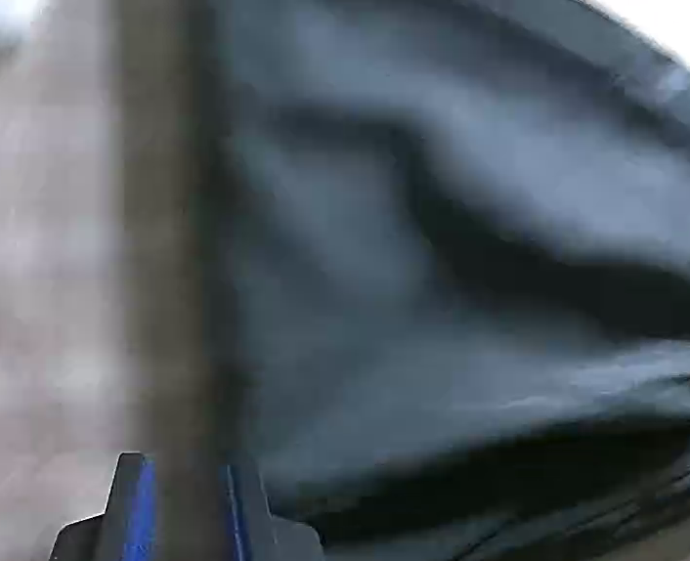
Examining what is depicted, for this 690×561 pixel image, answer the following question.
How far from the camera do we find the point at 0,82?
0.159 metres

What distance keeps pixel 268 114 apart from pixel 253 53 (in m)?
0.027

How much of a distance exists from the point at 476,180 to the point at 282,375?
91 millimetres

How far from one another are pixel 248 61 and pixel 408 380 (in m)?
0.109

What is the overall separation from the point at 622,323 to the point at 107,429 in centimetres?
16.6

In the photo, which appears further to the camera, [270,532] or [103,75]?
[103,75]

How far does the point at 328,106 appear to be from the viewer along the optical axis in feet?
0.593

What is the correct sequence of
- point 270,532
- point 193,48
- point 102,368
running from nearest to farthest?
point 270,532, point 102,368, point 193,48

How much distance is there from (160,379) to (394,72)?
0.422 feet

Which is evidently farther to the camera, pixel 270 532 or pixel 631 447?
pixel 631 447

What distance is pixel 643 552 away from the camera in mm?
182

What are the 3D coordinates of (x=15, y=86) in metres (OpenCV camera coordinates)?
(-0.100, -0.063, 0.161)

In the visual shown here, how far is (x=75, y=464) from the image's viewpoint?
0.412 feet

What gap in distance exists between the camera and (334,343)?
0.481 ft

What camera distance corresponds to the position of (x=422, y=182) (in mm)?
181

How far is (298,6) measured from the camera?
0.200 m

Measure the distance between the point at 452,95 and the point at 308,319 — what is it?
0.106 meters

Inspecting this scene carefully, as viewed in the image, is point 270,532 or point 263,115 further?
point 263,115

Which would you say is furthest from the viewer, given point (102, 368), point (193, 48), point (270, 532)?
point (193, 48)

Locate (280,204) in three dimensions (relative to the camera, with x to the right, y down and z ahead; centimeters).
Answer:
(-1.7, -2.0, 16.0)

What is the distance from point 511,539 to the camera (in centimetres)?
14.1

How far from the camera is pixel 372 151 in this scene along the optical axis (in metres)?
0.180

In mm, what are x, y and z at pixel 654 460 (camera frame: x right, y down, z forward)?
(104, 55, 170)
